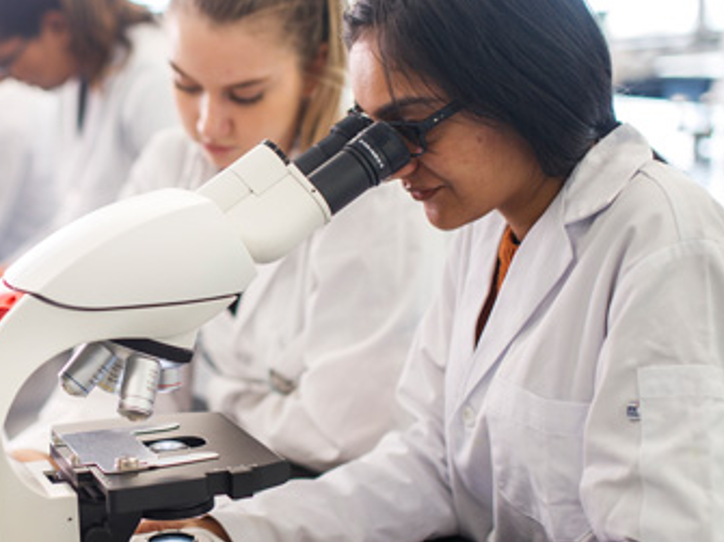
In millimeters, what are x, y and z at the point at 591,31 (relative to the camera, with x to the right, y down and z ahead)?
(207, -218, 1232)

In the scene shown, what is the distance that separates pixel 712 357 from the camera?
1.11 m

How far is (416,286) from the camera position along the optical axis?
5.80ft

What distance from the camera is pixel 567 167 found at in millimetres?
1267

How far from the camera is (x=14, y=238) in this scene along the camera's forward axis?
3.15 metres

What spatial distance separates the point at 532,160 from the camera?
126cm

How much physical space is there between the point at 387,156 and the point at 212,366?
1050 millimetres

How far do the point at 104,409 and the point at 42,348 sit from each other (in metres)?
0.66

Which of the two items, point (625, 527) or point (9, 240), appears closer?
point (625, 527)

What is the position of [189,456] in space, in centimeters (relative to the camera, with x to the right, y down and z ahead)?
(-15, 16, 112)

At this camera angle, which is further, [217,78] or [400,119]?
[217,78]

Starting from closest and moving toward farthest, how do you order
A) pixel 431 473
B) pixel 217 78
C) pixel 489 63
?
1. pixel 489 63
2. pixel 431 473
3. pixel 217 78

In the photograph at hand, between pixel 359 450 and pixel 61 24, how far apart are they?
134cm

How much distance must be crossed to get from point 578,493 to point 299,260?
2.41ft

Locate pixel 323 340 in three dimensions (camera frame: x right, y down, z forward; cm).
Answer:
(-5, 9, 176)

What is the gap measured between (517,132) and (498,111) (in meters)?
0.04

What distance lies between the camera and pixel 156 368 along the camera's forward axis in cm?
104

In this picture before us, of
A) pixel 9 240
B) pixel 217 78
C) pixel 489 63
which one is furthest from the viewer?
pixel 9 240

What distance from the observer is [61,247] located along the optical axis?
3.23ft

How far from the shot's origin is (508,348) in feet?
4.33

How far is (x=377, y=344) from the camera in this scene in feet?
5.66

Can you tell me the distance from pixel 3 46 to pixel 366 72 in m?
1.57
